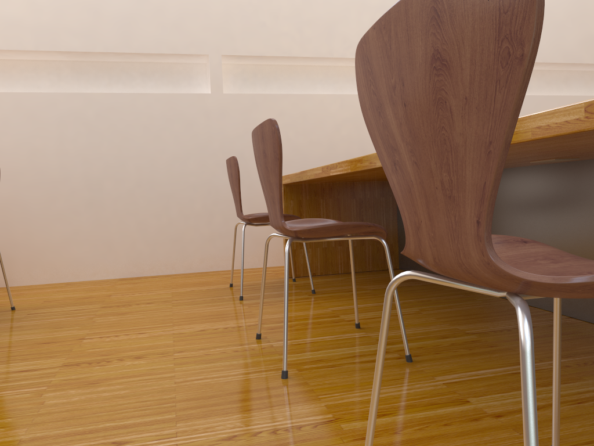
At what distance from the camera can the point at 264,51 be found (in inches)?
140

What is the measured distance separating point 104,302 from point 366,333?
1.42 m

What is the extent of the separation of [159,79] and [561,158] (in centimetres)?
282

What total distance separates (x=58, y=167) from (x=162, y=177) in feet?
2.12

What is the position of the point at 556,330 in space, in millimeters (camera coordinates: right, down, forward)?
(423, 176, 841)

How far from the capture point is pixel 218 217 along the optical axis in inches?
139

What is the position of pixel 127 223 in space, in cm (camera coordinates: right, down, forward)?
(-112, 0, 338)

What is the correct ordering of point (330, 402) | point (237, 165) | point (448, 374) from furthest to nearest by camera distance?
point (237, 165) → point (448, 374) → point (330, 402)

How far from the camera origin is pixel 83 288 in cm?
303

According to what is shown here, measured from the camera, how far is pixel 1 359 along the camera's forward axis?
1.64 metres

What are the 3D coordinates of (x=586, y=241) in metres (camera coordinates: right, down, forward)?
(0.99, 0.06, 1.76)

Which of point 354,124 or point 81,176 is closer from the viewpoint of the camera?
point 81,176

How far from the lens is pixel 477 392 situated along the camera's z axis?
120 cm

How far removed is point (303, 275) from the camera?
309 centimetres

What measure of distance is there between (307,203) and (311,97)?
971 mm

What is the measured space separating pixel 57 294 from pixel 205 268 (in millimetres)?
972

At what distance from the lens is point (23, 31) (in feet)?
10.5

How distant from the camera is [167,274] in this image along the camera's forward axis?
3.46 metres

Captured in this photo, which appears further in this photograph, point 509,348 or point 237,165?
point 237,165

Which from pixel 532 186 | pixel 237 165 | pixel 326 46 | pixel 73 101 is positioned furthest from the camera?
pixel 326 46

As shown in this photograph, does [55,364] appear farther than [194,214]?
No

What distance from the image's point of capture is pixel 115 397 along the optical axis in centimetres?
127

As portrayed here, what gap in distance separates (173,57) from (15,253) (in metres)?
1.63
